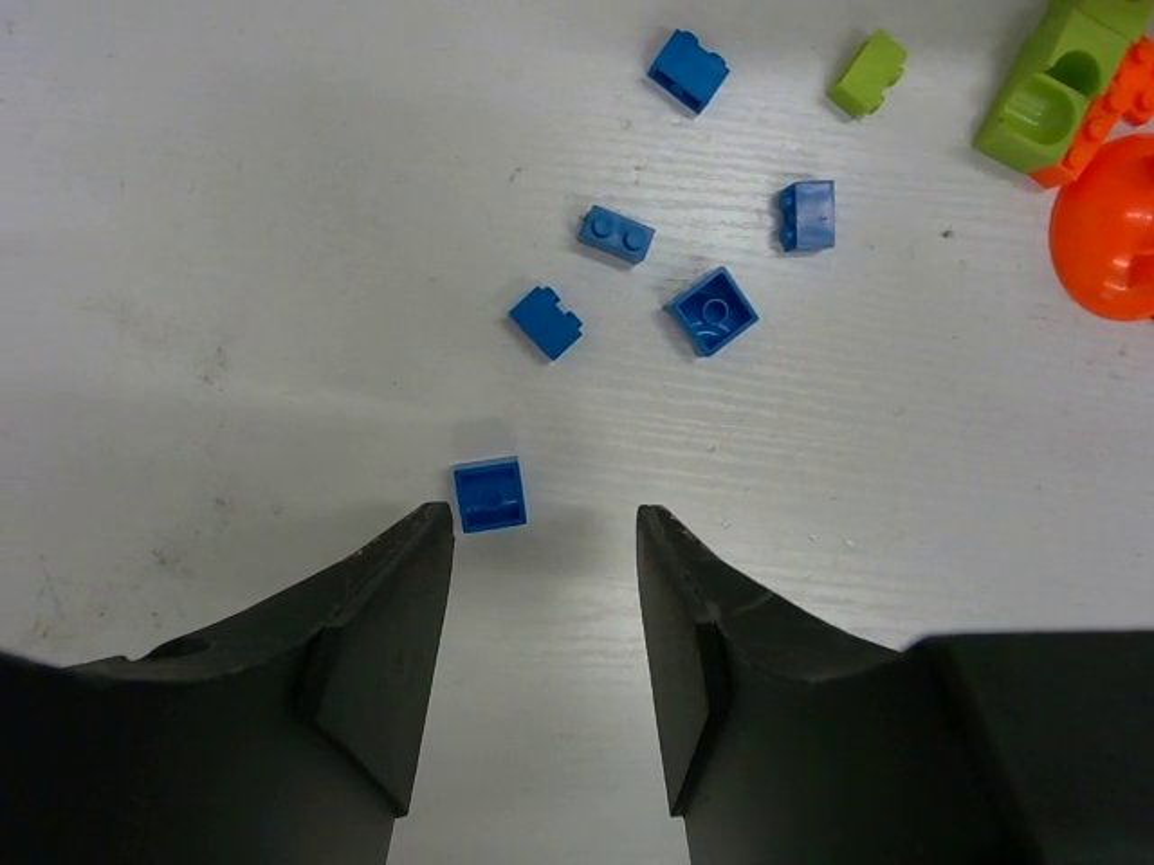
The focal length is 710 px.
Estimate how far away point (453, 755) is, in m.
0.186
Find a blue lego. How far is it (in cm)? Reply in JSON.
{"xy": [489, 494], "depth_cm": 17.2}
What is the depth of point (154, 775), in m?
0.050
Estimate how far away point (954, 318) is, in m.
0.182
